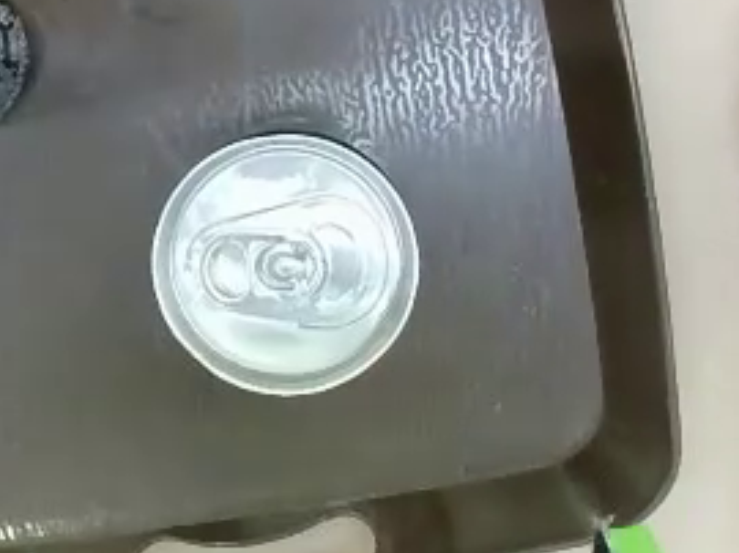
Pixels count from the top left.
**From the camera, how far is the brown tray at (458, 17)?**
0.296 m

**How far from the camera would you say the spot at (201, 395) is?**
0.321 m

**What's the range from the camera to the spot at (450, 288)?**
0.314 m

**Compute the depth of the spot at (212, 140) in camera coordinates.**
0.303 m

**Give the depth of the spot at (466, 209) relative to the camera.**
0.309 m

**Camera-to-spot at (422, 409) range?**
0.323 m

